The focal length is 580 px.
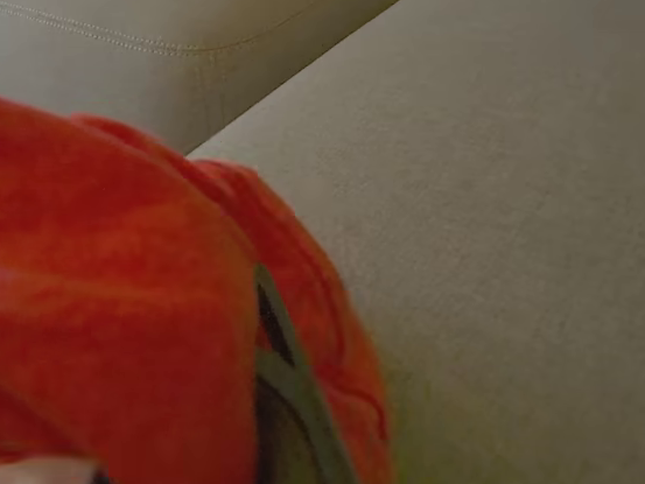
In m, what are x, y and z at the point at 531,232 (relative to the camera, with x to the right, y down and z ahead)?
(0.075, -0.004, 0.232)

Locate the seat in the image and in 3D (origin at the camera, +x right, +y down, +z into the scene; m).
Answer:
(639, 176), at (0.124, -0.027, 0.253)

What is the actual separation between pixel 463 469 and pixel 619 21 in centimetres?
29.4

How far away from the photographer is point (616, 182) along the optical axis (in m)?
0.251

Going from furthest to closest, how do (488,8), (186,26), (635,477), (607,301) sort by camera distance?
1. (186,26)
2. (488,8)
3. (607,301)
4. (635,477)

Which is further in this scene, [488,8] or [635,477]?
[488,8]

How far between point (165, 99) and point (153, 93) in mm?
13

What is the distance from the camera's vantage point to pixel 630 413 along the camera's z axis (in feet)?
0.593

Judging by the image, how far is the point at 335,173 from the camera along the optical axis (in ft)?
0.872

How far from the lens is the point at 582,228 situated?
0.233 metres

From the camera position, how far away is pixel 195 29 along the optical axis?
0.461 m

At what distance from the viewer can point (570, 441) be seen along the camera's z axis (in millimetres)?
175

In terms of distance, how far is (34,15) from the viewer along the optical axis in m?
0.531

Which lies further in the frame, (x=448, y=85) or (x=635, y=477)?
(x=448, y=85)

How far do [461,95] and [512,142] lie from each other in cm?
4.6

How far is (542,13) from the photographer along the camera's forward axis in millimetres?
370

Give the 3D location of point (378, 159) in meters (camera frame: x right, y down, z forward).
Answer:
(0.024, -0.038, 0.270)

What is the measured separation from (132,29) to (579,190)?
0.381 meters
